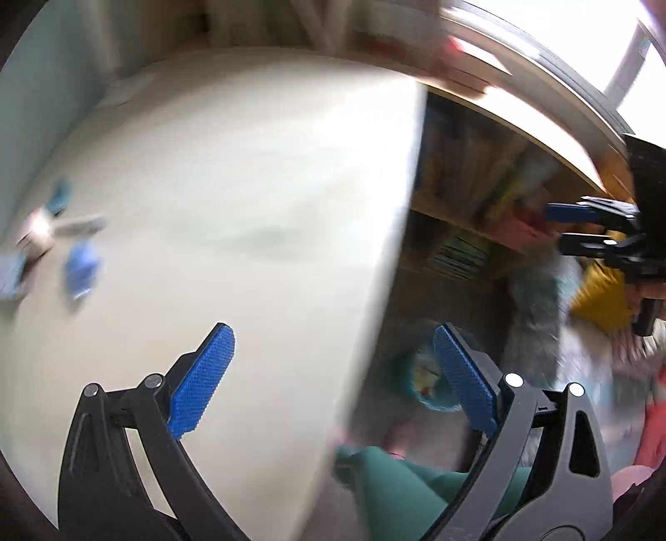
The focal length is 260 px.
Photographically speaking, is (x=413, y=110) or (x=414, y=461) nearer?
(x=413, y=110)

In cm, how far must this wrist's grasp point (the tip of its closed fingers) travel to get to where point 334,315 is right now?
3.8

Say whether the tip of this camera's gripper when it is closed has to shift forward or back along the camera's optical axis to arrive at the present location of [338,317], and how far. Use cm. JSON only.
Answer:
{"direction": "forward", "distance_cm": 3.8}

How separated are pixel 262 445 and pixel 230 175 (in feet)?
0.722

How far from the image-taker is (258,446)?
0.408ft

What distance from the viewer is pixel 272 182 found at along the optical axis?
21.5 centimetres

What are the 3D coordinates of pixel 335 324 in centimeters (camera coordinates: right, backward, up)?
(0.1, -16.6, -4.1)

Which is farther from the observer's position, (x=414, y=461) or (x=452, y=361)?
(x=414, y=461)

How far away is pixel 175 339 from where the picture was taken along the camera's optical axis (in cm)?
14.8

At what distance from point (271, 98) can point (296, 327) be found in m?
0.290

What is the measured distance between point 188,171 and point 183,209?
0.162ft

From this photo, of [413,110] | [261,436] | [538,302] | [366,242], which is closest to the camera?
[261,436]

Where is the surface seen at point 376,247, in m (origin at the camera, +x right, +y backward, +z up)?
(0.032, -0.196, 0.011)

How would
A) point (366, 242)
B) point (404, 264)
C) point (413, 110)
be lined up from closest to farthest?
1. point (366, 242)
2. point (413, 110)
3. point (404, 264)

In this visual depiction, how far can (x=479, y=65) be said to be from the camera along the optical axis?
334mm

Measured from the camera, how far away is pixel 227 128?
24.8 cm

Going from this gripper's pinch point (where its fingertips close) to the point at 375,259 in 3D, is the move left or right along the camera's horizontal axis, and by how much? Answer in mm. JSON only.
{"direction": "right", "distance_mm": 31}

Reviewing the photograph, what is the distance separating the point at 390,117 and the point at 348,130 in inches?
2.75

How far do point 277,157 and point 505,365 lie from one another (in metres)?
0.960

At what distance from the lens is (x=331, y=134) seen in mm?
252

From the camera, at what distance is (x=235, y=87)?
0.977 feet

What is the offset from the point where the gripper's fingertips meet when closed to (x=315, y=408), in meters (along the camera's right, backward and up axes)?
(-0.012, -0.010, -0.056)

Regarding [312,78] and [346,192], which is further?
[312,78]

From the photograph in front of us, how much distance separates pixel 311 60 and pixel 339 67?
5.9 cm

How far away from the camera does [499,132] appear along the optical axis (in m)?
0.425

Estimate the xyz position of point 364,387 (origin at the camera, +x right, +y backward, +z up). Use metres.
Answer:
(0.104, -0.822, -0.442)

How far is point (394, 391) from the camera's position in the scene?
0.822 m
